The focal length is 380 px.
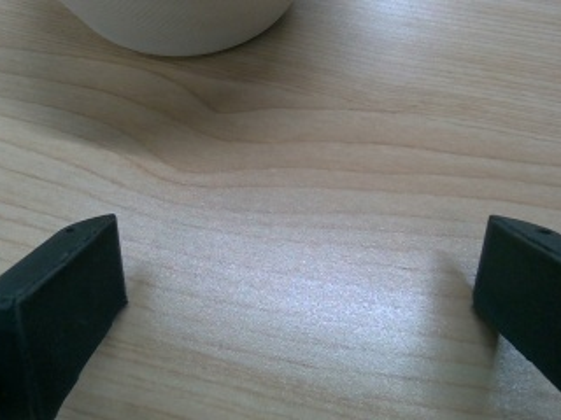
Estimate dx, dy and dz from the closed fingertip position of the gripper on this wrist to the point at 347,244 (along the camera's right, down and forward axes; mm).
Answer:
(15, 3, -5)

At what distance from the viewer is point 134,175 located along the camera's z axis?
11.6 centimetres

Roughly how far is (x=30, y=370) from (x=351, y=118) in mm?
108

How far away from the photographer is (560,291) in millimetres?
68

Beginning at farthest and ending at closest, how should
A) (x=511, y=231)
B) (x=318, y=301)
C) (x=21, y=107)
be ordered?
1. (x=21, y=107)
2. (x=318, y=301)
3. (x=511, y=231)

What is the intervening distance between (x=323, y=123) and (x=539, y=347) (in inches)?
3.26

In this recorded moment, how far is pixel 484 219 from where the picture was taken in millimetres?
113

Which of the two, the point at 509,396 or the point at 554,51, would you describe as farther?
the point at 554,51

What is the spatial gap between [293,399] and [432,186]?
72 millimetres

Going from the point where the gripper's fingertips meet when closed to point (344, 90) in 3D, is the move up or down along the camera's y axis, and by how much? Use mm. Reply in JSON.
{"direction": "up", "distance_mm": 48}

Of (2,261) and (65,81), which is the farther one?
(65,81)

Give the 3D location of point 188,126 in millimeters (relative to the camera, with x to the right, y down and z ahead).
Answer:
(-30, -27, 124)

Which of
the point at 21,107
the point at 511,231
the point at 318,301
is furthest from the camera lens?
the point at 21,107

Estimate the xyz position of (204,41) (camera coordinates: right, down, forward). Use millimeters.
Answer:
(-25, -56, 124)

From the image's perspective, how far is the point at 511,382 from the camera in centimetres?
9.4

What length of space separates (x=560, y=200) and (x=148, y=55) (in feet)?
0.472

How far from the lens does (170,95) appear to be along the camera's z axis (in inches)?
5.09

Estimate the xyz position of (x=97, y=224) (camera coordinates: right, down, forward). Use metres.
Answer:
(-0.038, 0.003, 0.077)

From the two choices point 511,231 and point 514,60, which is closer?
point 511,231

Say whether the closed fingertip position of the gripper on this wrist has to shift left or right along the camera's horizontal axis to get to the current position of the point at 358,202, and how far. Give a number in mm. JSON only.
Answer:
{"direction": "right", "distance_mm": 19}

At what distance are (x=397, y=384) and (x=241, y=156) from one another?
76 millimetres

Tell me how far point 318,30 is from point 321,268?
9.3cm

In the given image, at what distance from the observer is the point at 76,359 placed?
0.223ft

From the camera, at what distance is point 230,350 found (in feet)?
0.312

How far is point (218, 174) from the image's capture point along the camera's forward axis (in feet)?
0.382

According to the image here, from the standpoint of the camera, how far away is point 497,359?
0.317 feet

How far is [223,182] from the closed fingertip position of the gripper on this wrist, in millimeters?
26
